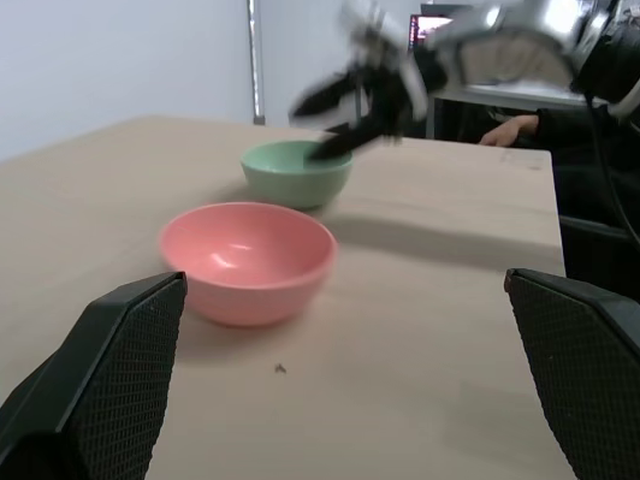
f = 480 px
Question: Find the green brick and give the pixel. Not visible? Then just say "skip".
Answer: skip

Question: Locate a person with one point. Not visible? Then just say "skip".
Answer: 508,136

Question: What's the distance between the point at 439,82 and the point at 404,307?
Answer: 18.9 centimeters

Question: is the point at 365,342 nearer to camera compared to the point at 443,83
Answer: yes

